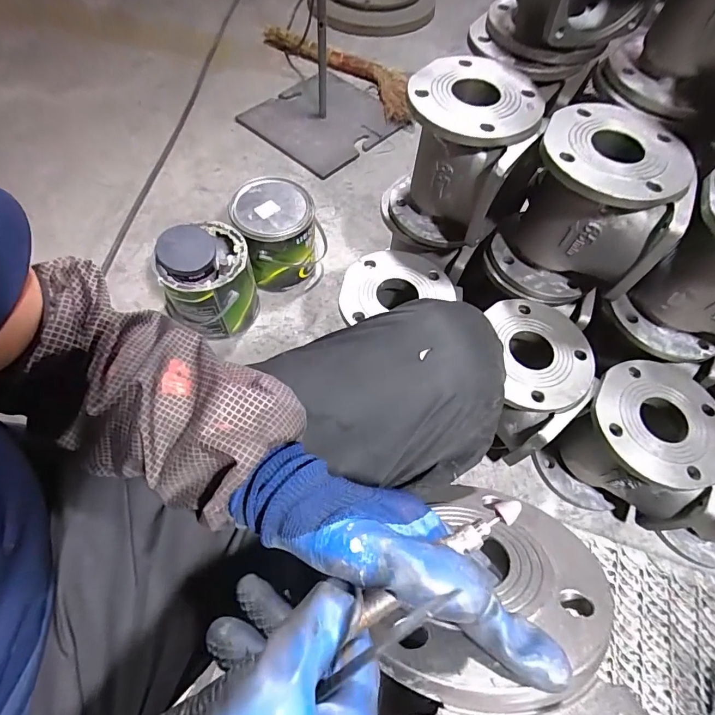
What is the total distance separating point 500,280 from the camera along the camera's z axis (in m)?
0.667

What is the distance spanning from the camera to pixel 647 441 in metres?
0.551

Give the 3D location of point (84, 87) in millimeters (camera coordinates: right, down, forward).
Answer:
(-672, -664, 1010)

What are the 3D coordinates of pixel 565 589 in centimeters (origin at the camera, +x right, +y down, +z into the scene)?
(12.9, 14.5, 26.0)

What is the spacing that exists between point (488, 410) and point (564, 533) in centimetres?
10.3

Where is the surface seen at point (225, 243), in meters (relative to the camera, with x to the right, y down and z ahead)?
(-0.245, -0.210, 0.762)

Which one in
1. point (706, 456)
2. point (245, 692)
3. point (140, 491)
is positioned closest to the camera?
point (245, 692)

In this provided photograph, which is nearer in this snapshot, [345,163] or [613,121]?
[613,121]

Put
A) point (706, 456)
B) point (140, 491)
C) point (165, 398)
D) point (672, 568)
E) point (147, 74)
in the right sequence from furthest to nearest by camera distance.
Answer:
point (147, 74) > point (706, 456) > point (672, 568) > point (140, 491) > point (165, 398)

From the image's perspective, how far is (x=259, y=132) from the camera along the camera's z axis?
1.079 metres

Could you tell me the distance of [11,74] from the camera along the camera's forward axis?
1.017 metres

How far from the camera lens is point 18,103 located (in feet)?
3.340

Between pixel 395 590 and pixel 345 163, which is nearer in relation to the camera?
pixel 395 590

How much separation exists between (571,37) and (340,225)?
529 millimetres

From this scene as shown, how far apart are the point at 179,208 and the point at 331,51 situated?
62.9cm

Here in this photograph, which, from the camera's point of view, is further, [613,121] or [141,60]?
[141,60]

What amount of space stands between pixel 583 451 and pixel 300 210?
2.007 ft

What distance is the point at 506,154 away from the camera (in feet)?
1.701

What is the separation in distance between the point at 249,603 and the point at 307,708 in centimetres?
7.9

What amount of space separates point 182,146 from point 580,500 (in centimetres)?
112.6

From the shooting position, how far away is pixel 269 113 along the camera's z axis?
108.3 cm

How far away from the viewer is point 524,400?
572mm

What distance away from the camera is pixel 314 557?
0.212 metres
